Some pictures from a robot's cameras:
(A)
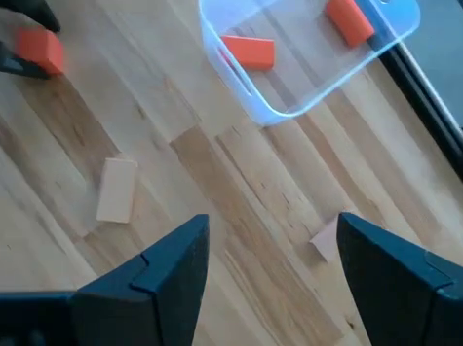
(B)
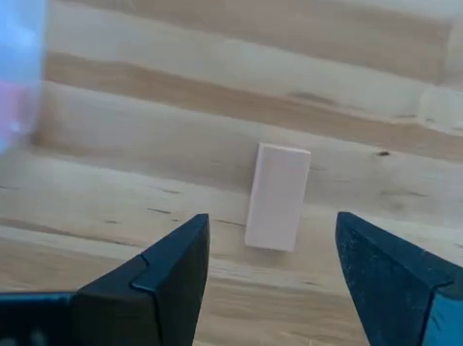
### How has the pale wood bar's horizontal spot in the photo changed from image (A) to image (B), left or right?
right

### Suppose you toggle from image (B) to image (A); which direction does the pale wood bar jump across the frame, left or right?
left

